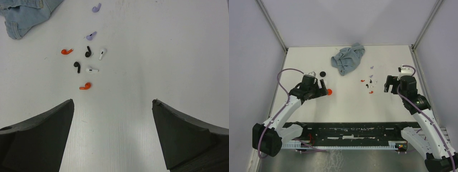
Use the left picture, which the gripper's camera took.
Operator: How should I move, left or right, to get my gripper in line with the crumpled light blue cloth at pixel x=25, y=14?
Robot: left
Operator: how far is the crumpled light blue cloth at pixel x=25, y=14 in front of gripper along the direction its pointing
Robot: 306 millimeters
